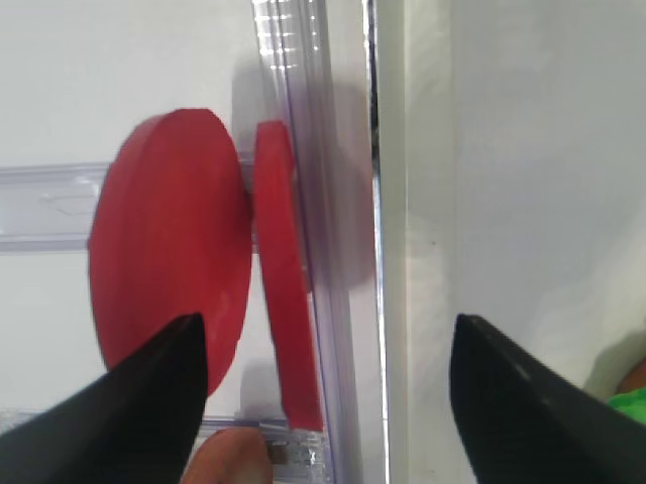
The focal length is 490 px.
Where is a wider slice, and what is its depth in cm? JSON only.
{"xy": [167, 252], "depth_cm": 11.2}
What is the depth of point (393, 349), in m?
0.201
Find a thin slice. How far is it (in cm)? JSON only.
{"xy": [283, 301], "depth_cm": 10.5}
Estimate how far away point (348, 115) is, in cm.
16.2
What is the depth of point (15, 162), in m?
0.187
